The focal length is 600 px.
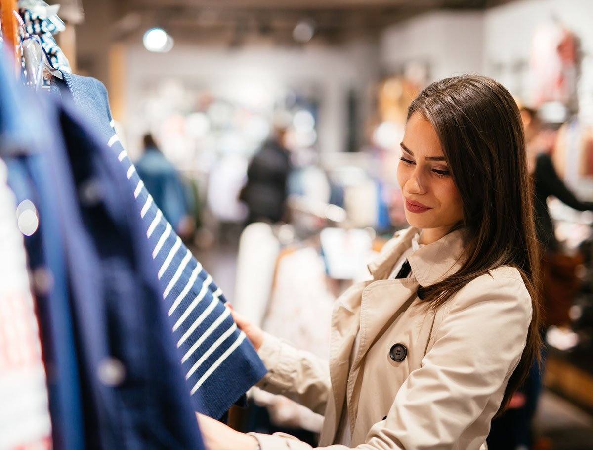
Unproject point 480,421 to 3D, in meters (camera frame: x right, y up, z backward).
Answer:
(0.31, -0.33, -1.00)

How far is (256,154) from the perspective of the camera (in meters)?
5.82

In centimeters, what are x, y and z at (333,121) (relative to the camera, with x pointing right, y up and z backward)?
(70, 195, -1125)

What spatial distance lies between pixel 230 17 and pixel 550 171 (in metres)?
7.84

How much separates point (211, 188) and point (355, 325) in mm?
8337

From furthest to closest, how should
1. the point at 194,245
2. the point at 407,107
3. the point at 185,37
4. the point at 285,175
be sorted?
the point at 185,37 → the point at 194,245 → the point at 285,175 → the point at 407,107

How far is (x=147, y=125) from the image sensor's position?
413 inches

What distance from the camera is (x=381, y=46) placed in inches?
405

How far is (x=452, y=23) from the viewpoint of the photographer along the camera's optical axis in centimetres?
710

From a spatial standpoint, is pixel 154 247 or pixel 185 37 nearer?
pixel 154 247

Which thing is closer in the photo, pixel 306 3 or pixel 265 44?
pixel 306 3

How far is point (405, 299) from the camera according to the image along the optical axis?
112 cm

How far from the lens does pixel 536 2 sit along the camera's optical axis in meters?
5.54

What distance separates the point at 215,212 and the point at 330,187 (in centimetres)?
336

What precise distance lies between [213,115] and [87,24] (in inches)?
161

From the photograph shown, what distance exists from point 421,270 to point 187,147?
32.6 ft

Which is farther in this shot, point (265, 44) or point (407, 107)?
point (265, 44)

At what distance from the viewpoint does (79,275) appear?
0.55m

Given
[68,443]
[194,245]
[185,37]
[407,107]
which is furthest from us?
[185,37]

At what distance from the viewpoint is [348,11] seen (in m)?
10.2

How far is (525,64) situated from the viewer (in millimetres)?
5699

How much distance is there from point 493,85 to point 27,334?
33.3 inches

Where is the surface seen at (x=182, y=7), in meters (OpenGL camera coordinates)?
(-1.85, 3.51, -9.65)
